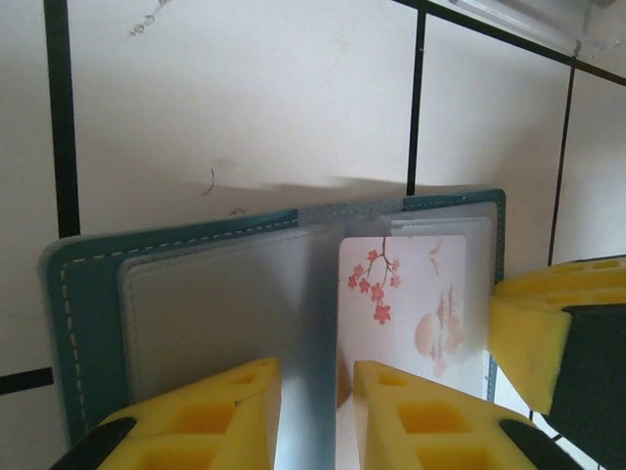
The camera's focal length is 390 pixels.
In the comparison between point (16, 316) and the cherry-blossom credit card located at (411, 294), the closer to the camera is point (16, 316).
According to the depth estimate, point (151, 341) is 3.2 in from the camera.
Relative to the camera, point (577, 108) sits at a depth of 7.2 in.
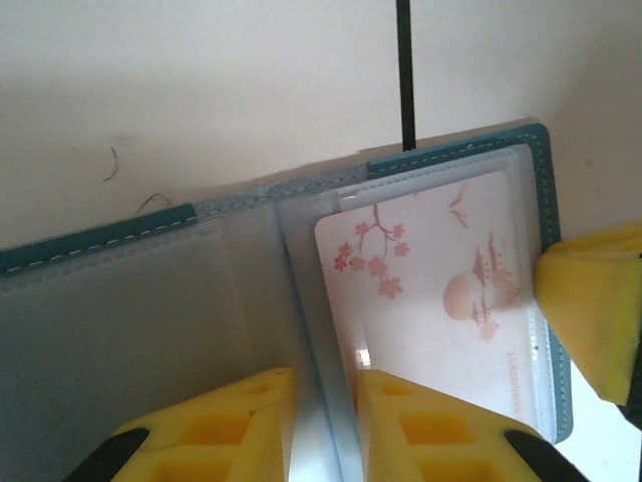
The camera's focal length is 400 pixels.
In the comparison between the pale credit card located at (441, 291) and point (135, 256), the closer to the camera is point (135, 256).
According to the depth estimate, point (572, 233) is 4.9 in from the camera.
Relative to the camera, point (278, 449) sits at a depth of 2.8 in.
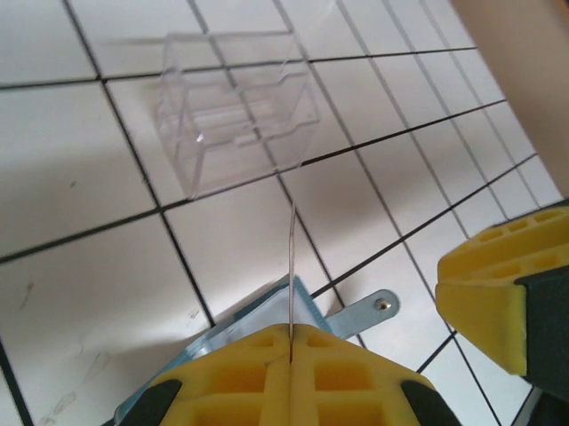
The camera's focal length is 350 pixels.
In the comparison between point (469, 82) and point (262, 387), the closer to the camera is point (262, 387).
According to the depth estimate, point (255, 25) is 13.1 in from the camera.
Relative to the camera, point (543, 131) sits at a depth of 22.7 in.
